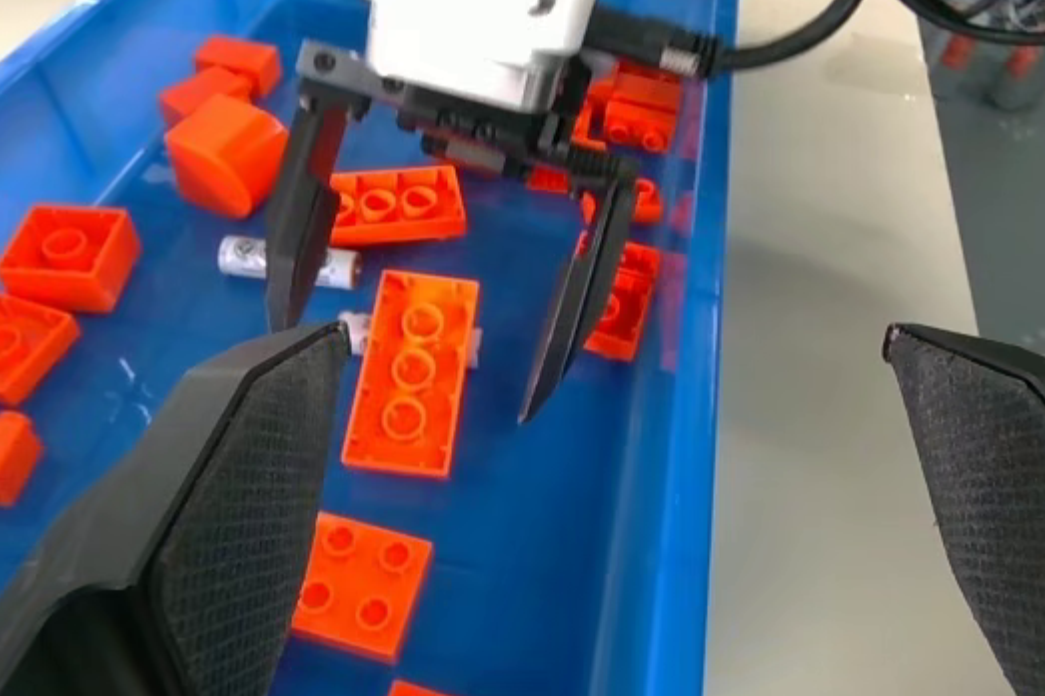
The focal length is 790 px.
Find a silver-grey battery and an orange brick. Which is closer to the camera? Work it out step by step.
Silver-grey battery: pixel (242, 257), depth ≈ 24.9 cm
Orange brick: pixel (368, 571), depth ≈ 19.0 cm
Comparison: 19.0 < 24.9
Answer: orange brick
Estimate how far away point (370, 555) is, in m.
0.192
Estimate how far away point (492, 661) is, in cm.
18.8
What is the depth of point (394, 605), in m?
0.185
